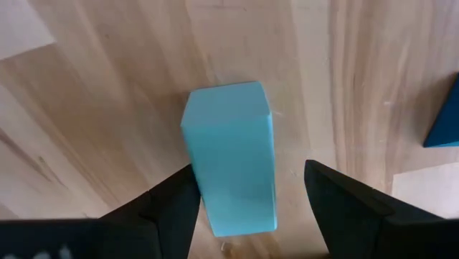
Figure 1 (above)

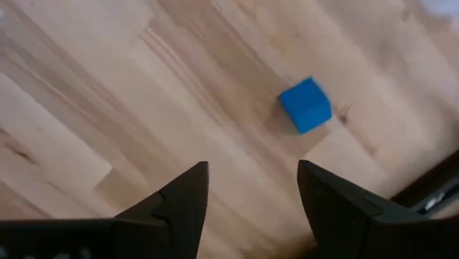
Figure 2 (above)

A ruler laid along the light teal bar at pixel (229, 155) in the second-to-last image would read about 6.6 cm.
